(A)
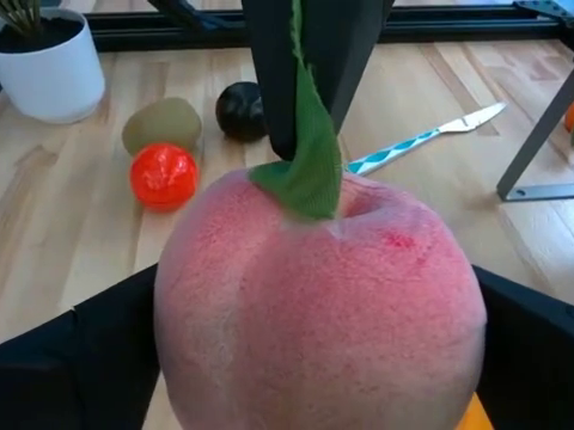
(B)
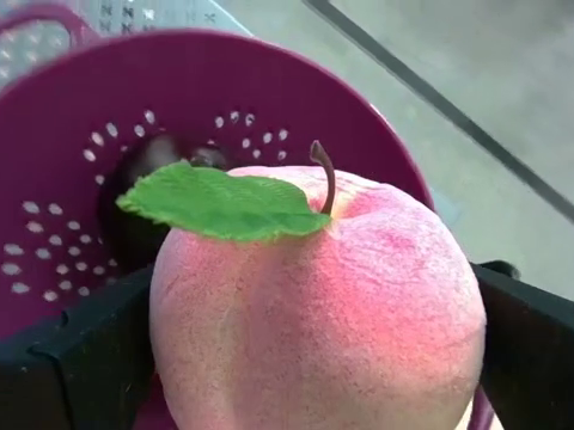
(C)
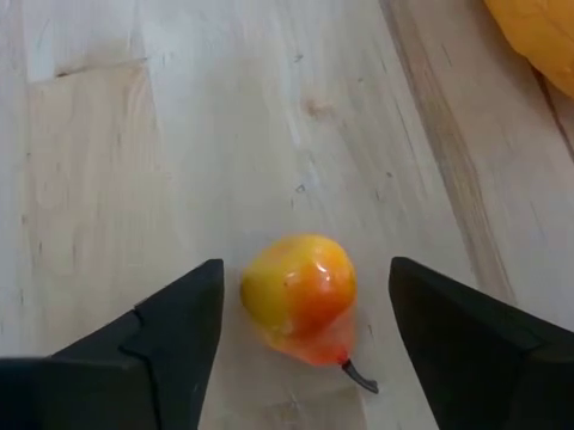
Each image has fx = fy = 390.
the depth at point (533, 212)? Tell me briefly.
The distance from the camera to point (533, 212) is 12.3 cm.
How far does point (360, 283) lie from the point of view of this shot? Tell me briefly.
The scene depth at point (360, 283) is 11.9 cm.
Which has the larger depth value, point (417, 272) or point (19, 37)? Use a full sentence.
Comparing how far point (417, 272) and point (19, 37) are from the camera, the farther is point (19, 37).
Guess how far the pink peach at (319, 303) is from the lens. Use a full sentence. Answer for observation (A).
The z-distance from the camera to the pink peach at (319, 303) is 6.7 cm.
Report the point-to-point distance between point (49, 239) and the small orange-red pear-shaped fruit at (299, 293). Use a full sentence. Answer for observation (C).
From point (49, 239) to the small orange-red pear-shaped fruit at (299, 293) it is 8.5 cm.
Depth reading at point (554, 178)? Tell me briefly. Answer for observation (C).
In camera coordinates, point (554, 178) has a depth of 12.6 cm.
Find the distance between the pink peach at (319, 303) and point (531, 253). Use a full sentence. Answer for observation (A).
The segment joining the pink peach at (319, 303) and point (531, 253) has a length of 30.3 cm.
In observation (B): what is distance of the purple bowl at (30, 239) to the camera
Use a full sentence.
Seen from the camera, the purple bowl at (30, 239) lies at a depth of 11.8 cm.
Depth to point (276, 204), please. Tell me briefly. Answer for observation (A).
The scene depth at point (276, 204) is 7.9 cm.
